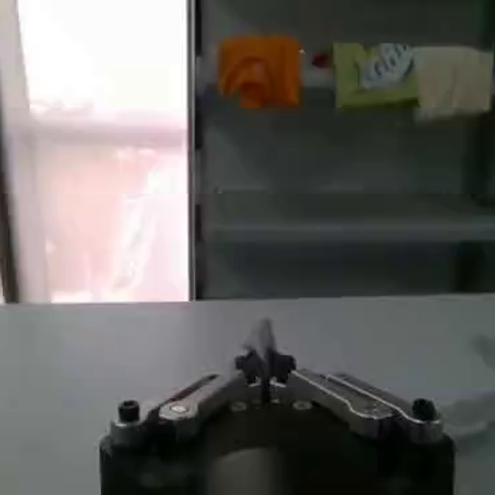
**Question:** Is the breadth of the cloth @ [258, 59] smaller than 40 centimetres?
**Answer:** Yes

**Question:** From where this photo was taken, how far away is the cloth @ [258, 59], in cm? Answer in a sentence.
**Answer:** The cloth @ [258, 59] sits about 93.9 centimetres away.

